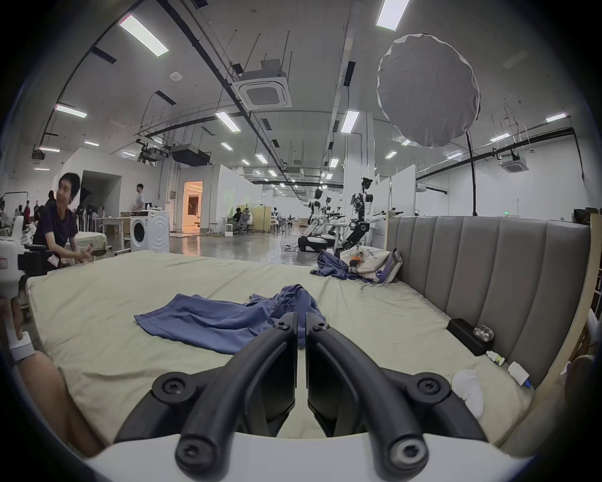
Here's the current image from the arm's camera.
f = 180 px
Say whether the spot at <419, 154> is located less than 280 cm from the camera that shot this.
Nope.

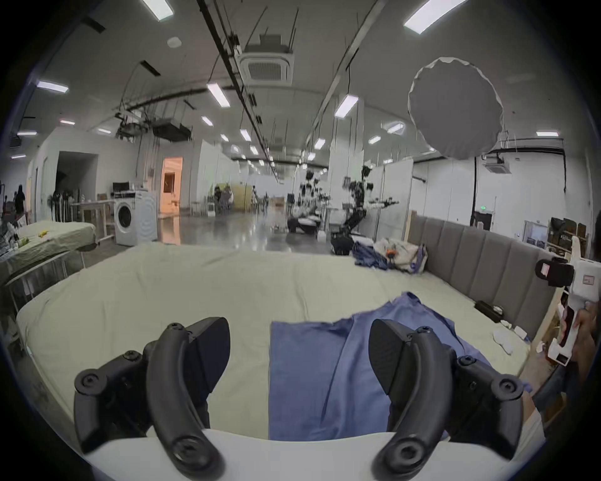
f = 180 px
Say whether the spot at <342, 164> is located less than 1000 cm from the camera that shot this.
Yep.

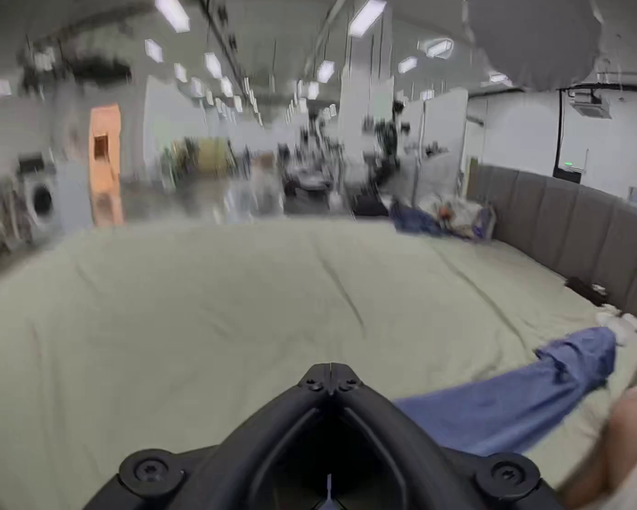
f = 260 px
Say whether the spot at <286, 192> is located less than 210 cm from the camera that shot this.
Nope.

